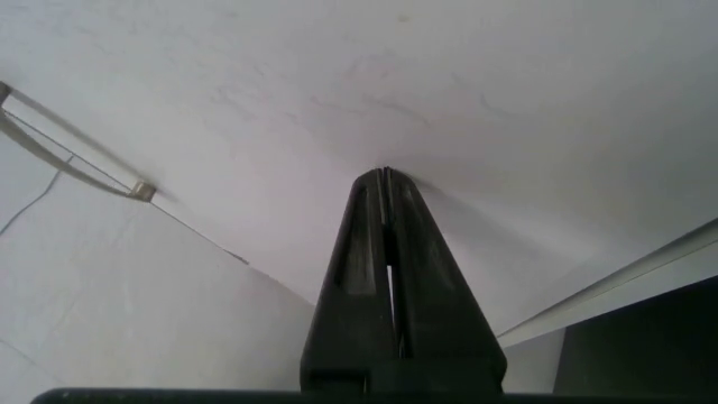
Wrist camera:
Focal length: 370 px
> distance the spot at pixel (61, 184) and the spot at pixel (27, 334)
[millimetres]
My estimate is 475 millimetres.
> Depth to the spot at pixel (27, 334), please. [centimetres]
The depth is 106.7 centimetres.
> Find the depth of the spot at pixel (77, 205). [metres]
Around 1.184 metres.
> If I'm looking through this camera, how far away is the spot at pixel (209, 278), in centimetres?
Its depth is about 99.6 centimetres.
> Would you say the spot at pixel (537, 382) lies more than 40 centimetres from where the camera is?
Yes
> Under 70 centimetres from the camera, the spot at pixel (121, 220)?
No
